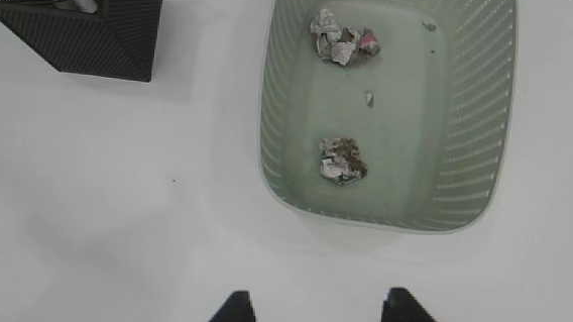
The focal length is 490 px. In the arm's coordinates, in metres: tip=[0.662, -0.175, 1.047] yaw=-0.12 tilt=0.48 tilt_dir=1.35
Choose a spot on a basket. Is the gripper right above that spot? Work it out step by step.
Basket: at (432, 137)
Spot straight below the gripper: (291, 250)
Offset right in the picture: about 0.113 m
Offset up in the picture: about 0.089 m
Picture right, in the arm's axes = (cos(yaw), sin(yaw)) = (cos(-0.12), sin(-0.12)) = (0.993, -0.120)
Picture up, in the arm's axes = (-sin(yaw), cos(yaw)) = (0.120, 0.993)
Move = offset right * picture right + offset up * picture up = 0.113 * (0.993, -0.120) + 0.089 * (0.120, 0.993) = (0.123, 0.075) m
New position = tip + move = (0.662, -0.175) + (0.123, 0.075) = (0.785, -0.100) m
Length of the move = sqrt(0.123^2 + 0.075^2) = 0.144 m
Lined up (within 0.02 m)? 0.144 >= 0.02, so no
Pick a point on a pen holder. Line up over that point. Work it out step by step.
Pen holder: at (109, 42)
Spot straight below the gripper: (291, 250)
Offset right in the picture: about -0.118 m
Offset up in the picture: about 0.137 m
Picture right, in the arm's axes = (cos(yaw), sin(yaw)) = (cos(-0.12), sin(-0.12)) = (0.993, -0.120)
Picture up, in the arm's axes = (-sin(yaw), cos(yaw)) = (0.120, 0.993)
Move = offset right * picture right + offset up * picture up = -0.118 * (0.993, -0.120) + 0.137 * (0.120, 0.993) = (-0.101, 0.150) m
New position = tip + move = (0.662, -0.175) + (-0.101, 0.150) = (0.561, -0.025) m
Length of the move = sqrt((-0.101)^2 + 0.150^2) = 0.181 m
Lined up before moving (within 0.02 m)? 0.181 >= 0.02, so no
